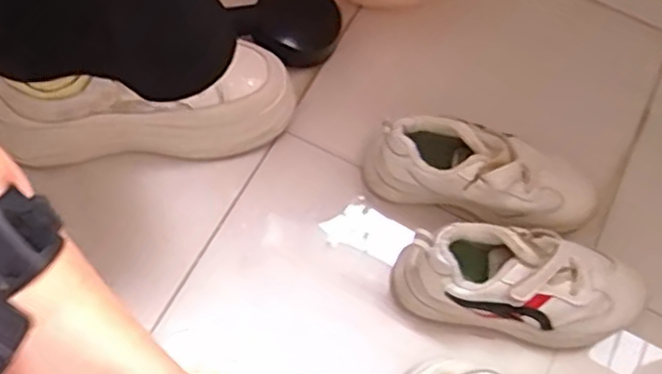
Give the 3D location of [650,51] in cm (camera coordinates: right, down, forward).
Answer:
(30.1, -12.7, 64.6)

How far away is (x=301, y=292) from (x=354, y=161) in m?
0.125

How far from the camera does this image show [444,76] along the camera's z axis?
0.671 metres

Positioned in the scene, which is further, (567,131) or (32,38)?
(567,131)

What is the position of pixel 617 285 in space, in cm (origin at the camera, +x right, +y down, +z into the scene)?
(21.5, 7.4, 51.4)

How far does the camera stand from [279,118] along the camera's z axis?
1.932 feet

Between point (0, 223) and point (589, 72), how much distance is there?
0.556 m

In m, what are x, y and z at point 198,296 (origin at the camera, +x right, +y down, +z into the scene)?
(-0.109, 0.090, 0.565)

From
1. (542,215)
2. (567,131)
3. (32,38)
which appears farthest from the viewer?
(567,131)

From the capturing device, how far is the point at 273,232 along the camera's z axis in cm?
58.3

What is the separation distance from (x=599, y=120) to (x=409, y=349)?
0.290 meters

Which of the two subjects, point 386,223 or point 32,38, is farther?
point 386,223

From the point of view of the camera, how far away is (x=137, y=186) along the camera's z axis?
586mm

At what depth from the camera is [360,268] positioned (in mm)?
569

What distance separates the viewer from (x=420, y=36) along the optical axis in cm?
68.1

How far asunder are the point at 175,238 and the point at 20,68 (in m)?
0.197

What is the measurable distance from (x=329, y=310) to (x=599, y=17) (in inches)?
15.41

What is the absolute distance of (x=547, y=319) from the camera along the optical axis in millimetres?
524

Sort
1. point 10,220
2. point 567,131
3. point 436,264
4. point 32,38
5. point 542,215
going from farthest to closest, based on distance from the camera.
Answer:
point 567,131, point 542,215, point 436,264, point 32,38, point 10,220

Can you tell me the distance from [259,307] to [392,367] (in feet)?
0.386

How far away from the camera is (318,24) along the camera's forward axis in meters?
0.630

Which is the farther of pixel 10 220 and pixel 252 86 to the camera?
pixel 252 86

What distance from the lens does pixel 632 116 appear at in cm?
63.5
